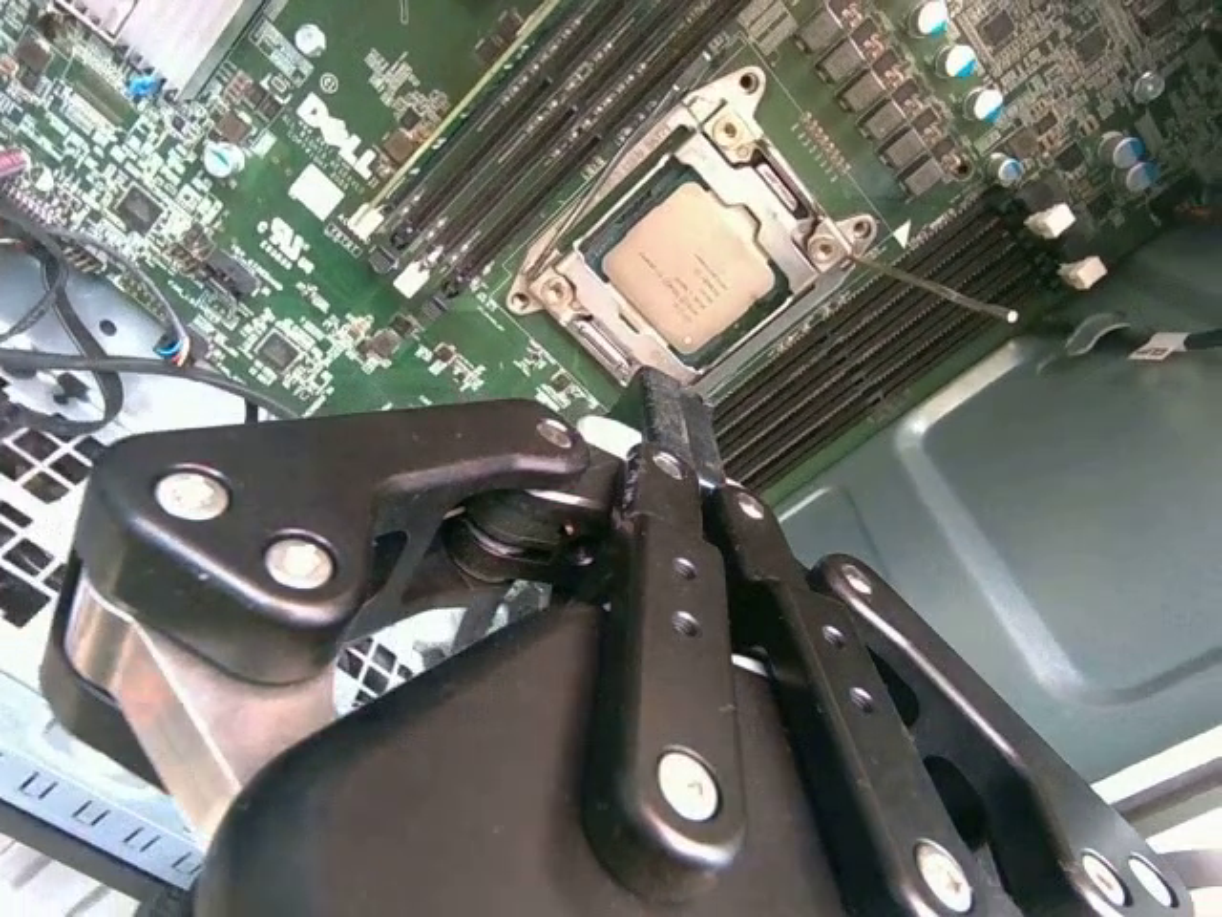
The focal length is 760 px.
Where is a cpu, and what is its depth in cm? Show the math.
Location: (697, 268)
Edge pixels: (642, 313), (747, 216)
Size in the image = √((747 − 642)² + (313 − 216)²) = 143 px
Real size ≈ 4.4 cm
Depth = focal length × real size ÷ size in the image = 760 × 4.4 ÷ 143 = 23.4 cm
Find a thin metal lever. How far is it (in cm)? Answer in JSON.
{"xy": [940, 291], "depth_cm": 24.0}
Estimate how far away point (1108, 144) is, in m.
0.222
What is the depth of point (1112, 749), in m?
0.146
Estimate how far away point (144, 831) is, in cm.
26.0
